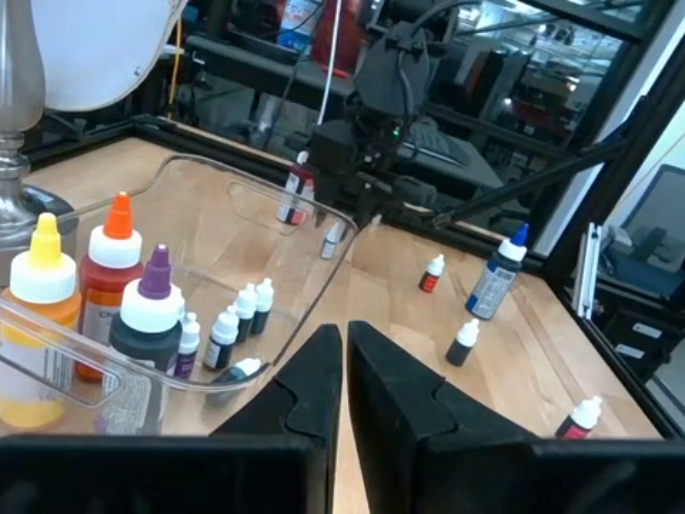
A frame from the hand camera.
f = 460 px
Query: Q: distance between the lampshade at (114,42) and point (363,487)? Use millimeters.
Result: 337 millimeters
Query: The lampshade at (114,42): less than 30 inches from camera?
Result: Yes
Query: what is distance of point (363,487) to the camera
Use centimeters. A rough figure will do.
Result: 29 centimeters
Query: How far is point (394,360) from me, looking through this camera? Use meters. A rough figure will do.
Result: 0.08 meters
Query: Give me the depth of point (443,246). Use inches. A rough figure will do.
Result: 30 inches
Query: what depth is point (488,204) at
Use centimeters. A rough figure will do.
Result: 79 centimeters
